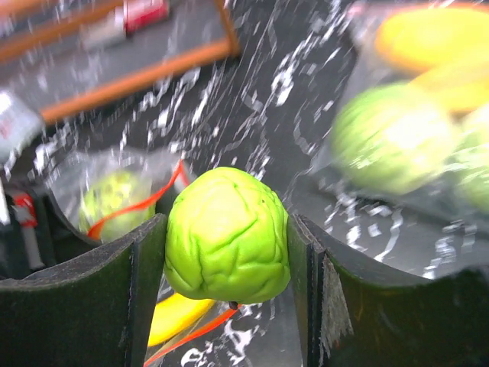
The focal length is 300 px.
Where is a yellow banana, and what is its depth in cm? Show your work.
Location: (177, 313)
Edge pixels: (167, 299), (184, 329)
Size in pixels = sqrt((184 - 167)**2 + (329 - 299)**2) = 34 px
Real size ~ 3.1 cm
Depth = focal length * real size / size in pixels = 300 * 3.1 / 34 = 27.4 cm
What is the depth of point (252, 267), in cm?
12.8
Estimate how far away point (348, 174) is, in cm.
25.2
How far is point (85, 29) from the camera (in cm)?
47.6
